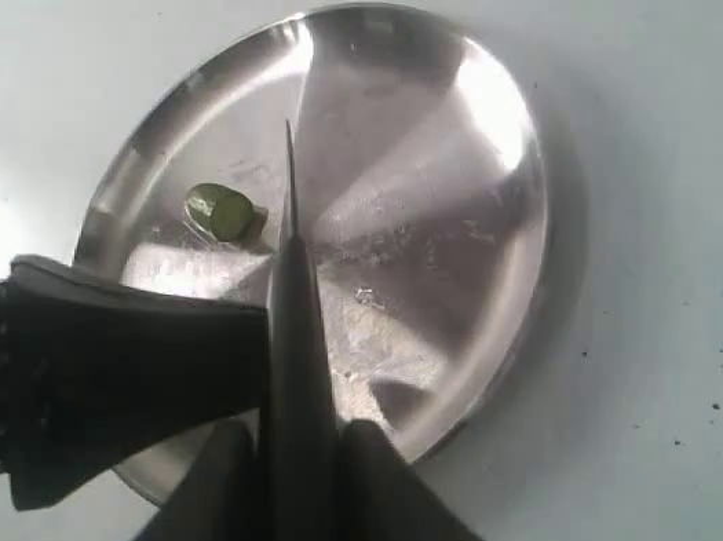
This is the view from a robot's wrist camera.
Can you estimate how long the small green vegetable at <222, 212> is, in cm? roughly 3.5 cm
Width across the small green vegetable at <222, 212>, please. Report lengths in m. roughly 0.025 m
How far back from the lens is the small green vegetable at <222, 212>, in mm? roughly 339 mm
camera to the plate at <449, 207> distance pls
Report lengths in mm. roughly 294 mm
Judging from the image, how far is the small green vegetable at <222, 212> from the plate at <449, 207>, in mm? roughly 112 mm
